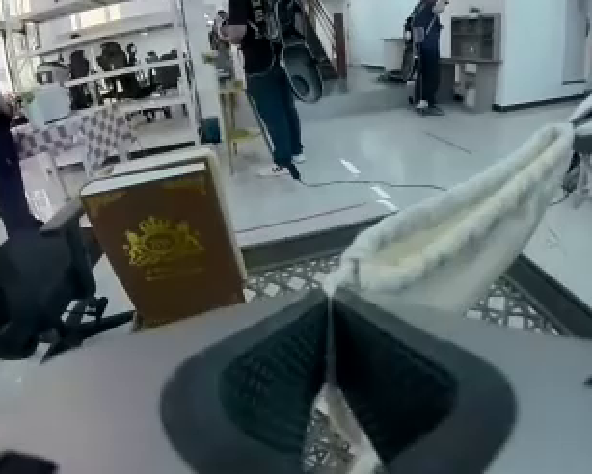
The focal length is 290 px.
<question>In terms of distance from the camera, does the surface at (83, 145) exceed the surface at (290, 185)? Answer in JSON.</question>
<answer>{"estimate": false}</answer>
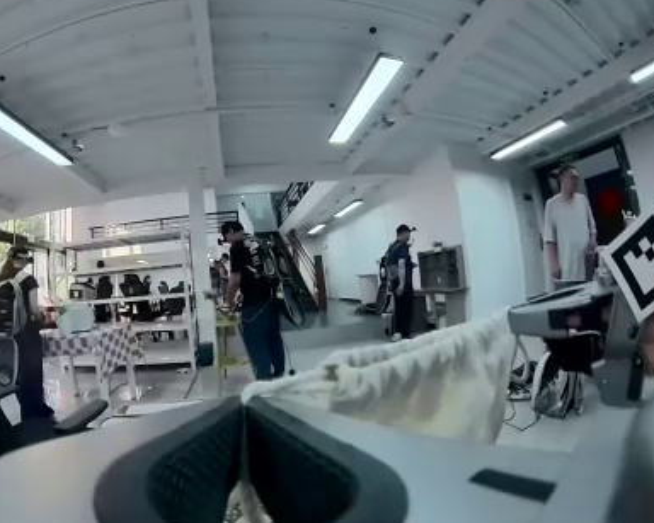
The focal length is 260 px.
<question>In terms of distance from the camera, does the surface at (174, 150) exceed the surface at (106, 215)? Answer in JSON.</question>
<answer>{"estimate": false}</answer>
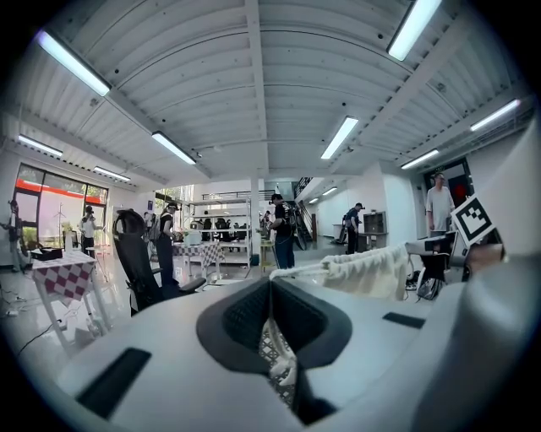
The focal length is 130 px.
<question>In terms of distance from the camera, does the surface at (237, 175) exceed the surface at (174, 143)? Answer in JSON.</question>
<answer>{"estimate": true}</answer>
